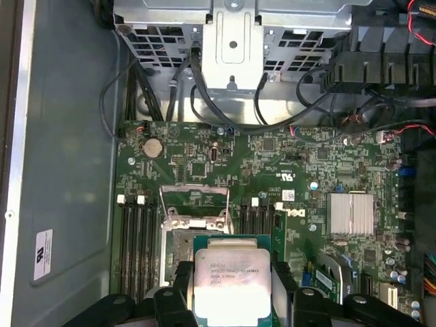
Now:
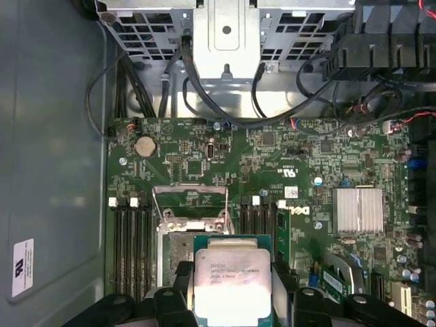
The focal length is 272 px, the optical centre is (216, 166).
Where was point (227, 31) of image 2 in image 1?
[233, 46]
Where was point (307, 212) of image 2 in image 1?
[303, 215]
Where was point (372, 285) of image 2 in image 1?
[362, 284]
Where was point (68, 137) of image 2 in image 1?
[84, 138]
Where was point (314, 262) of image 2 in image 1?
[308, 262]
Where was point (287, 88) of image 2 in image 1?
[288, 97]
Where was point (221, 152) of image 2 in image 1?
[224, 155]
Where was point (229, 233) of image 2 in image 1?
[229, 232]
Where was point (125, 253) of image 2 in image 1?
[131, 248]
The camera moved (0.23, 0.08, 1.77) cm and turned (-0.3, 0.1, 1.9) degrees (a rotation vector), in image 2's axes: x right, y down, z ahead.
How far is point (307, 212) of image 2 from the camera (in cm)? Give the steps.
In image 1: (303, 215)
Lens distortion: small
Corrected for the turn = (303, 215) rotated by (0.3, -0.1, -1.9) degrees = (304, 211)
Shift in x = 304 - 307 = -3 px, too small to triangulate
Depth by eye: about 26.7 cm
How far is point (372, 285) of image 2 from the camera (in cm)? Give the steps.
In image 1: (362, 284)
Lens distortion: small
Corrected for the turn = (362, 284) rotated by (0.3, -0.1, -1.9) degrees = (365, 277)
Shift in y = 277 - 285 = -8 px, too small to triangulate
Depth by eye: about 25.9 cm
